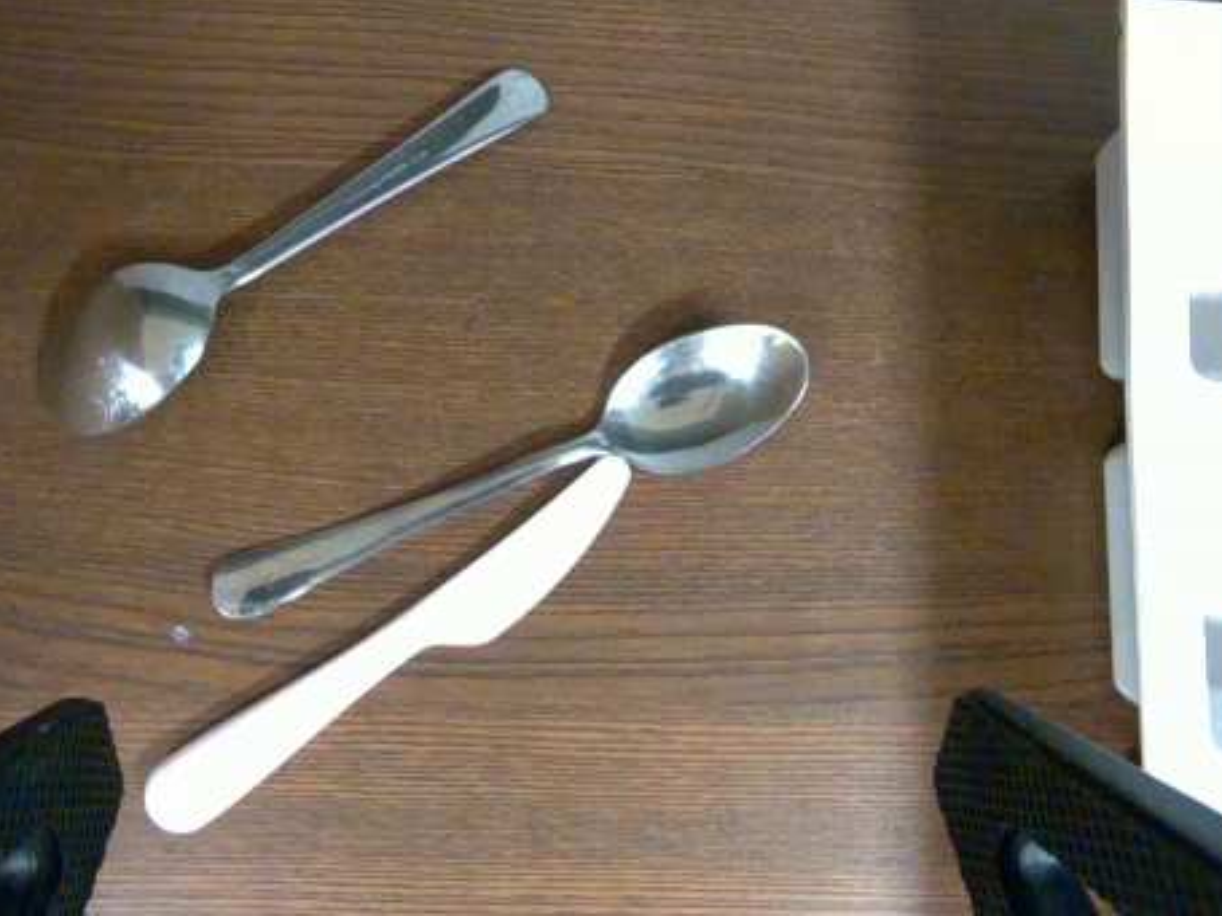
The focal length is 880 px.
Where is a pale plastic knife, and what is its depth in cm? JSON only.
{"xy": [463, 616], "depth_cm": 27.0}
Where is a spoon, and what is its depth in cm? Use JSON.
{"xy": [713, 388], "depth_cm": 27.8}
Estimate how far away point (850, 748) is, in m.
0.273
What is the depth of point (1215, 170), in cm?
29.1
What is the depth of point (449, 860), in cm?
26.4
